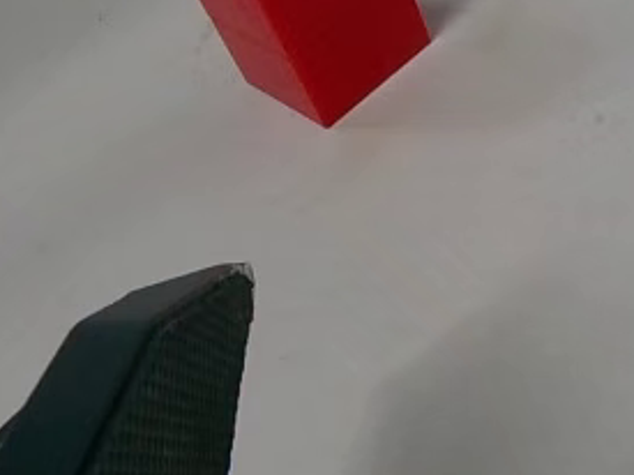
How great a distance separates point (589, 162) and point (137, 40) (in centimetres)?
11.9

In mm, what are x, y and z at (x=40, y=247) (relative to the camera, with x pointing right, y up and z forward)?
(-51, -2, 183)

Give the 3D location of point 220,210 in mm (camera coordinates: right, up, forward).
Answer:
(-17, 5, 172)

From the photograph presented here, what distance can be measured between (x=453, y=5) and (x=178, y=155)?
6.4cm

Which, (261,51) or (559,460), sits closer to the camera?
(559,460)

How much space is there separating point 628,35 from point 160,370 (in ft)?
0.389

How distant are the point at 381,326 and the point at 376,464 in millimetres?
23

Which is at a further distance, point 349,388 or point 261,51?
point 261,51

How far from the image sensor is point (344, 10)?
168mm

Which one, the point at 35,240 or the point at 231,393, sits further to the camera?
the point at 35,240

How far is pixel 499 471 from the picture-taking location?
117mm

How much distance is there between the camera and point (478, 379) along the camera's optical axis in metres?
0.127

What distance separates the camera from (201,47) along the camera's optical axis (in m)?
0.209

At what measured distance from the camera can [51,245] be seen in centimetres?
18.2

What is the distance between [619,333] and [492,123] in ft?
0.169

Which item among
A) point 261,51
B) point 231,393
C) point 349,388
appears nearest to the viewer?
point 231,393

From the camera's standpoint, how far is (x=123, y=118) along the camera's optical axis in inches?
7.91

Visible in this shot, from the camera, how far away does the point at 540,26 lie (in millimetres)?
173

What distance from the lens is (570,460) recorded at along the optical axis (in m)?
0.115

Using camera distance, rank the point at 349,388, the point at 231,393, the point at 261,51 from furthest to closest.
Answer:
1. the point at 261,51
2. the point at 349,388
3. the point at 231,393

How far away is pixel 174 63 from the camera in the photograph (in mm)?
208

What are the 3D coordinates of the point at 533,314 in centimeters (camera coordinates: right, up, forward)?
(3.1, -1.1, 13.0)

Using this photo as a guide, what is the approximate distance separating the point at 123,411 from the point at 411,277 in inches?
3.06
